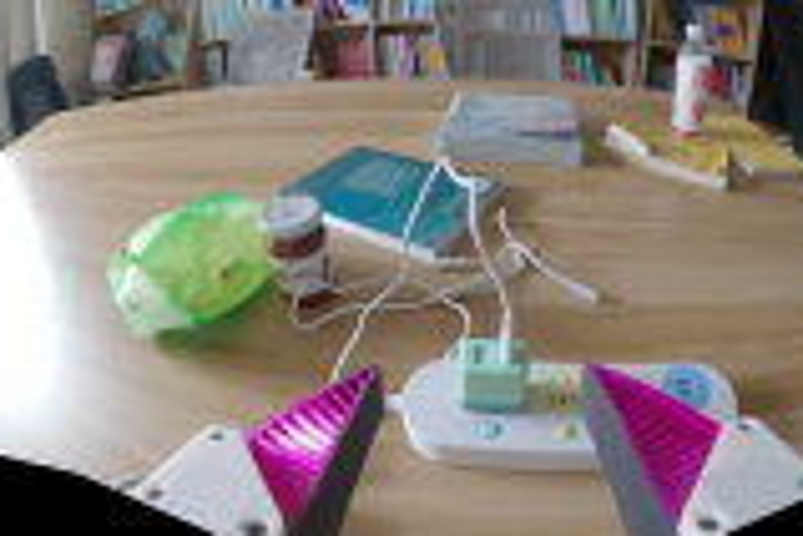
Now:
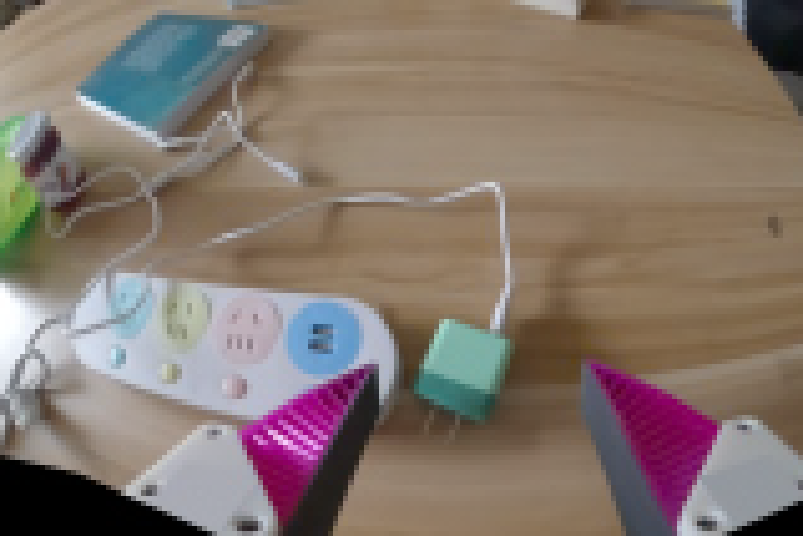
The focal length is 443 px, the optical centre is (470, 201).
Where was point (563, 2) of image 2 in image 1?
[715, 178]
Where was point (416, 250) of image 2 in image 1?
[696, 342]
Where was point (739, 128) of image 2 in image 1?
out of view
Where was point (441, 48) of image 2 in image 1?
[648, 211]
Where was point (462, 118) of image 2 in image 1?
[687, 260]
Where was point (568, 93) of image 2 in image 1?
[741, 243]
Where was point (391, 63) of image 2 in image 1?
[618, 220]
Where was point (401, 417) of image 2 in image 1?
hidden
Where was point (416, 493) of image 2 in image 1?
hidden
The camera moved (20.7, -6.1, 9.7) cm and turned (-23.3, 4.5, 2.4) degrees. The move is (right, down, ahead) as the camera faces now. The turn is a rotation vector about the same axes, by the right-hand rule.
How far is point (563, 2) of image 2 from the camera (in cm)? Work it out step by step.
In image 1: (715, 178)
Lens distortion: too large to triangulate
Depth ≈ 44.4 cm
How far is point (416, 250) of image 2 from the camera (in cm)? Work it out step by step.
In image 1: (696, 342)
Lens distortion: too large to triangulate
Depth ≈ 27.7 cm
